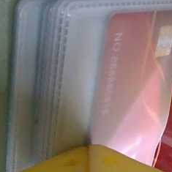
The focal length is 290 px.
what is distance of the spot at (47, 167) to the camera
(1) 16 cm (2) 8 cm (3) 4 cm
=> (2)
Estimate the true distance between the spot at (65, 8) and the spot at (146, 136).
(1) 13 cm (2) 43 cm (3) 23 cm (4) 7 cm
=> (4)
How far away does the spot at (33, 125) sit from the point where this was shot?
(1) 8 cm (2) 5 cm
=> (1)
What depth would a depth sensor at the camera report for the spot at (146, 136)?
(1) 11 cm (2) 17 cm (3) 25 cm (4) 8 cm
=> (1)
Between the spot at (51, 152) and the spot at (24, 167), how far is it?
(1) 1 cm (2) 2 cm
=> (1)
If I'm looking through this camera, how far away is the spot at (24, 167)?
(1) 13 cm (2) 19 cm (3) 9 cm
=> (3)
